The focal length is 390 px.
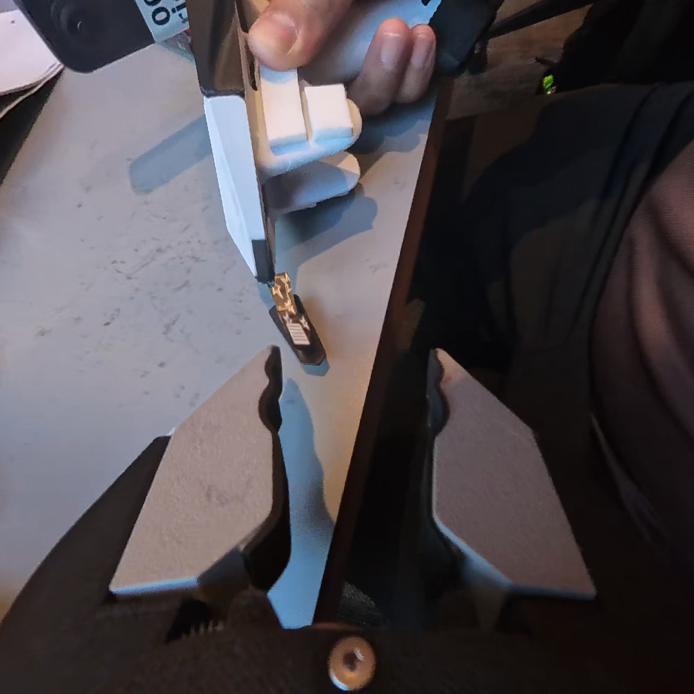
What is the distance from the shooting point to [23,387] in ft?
0.67

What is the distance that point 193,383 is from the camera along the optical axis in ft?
0.59

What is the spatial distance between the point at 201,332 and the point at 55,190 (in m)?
0.18

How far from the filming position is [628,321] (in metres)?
0.20

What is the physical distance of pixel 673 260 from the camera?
18.1 cm

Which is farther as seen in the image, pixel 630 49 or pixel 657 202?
pixel 630 49

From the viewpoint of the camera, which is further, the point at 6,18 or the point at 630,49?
the point at 630,49

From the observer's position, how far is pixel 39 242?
0.26m

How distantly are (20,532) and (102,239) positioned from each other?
0.527 ft

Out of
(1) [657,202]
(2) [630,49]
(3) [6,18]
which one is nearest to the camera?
(1) [657,202]

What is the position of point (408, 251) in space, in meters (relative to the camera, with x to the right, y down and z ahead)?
(0.029, -0.043, 0.190)

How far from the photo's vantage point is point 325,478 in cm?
14.3

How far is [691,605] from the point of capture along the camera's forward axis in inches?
6.40

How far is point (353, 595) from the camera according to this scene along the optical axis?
0.13 metres

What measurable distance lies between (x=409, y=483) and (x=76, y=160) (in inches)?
12.13

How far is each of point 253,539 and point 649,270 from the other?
0.22 metres

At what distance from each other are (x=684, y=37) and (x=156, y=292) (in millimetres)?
860

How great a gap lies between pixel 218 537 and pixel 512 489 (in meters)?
0.06

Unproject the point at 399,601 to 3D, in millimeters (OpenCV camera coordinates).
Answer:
(18, 90, 129)

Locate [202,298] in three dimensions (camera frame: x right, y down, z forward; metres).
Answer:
(-0.072, -0.022, 0.201)

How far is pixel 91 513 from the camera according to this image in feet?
0.23

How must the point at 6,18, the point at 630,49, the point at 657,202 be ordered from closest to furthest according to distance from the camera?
the point at 657,202, the point at 6,18, the point at 630,49
